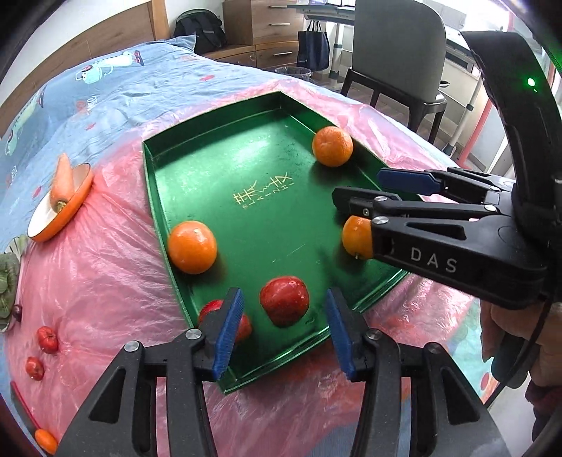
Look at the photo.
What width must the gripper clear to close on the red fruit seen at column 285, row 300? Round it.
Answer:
3 centimeters
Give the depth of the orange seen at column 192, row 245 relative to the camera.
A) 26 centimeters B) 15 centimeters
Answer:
B)
